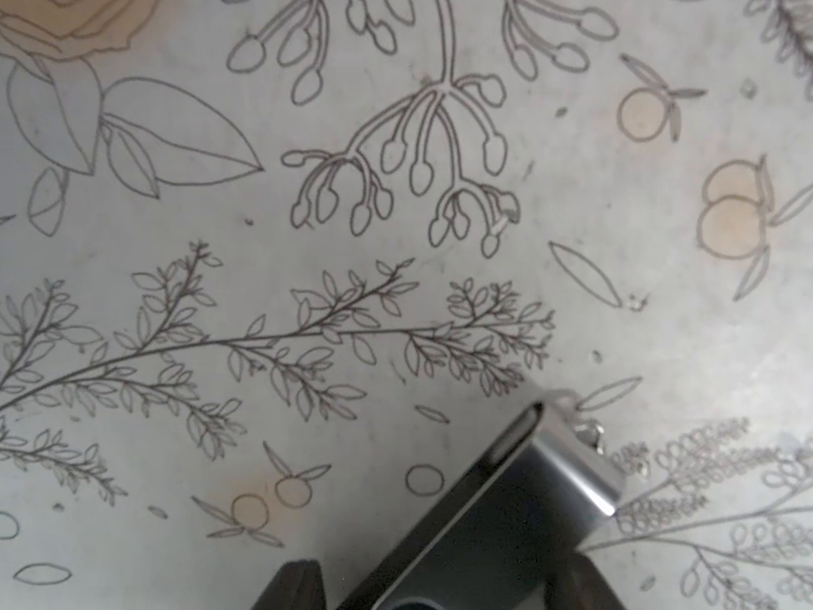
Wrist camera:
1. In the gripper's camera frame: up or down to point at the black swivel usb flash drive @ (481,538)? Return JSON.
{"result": "up"}
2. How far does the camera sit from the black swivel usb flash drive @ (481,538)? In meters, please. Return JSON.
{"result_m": 0.085}
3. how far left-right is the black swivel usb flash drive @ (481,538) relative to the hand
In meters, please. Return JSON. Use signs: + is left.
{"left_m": -0.008}
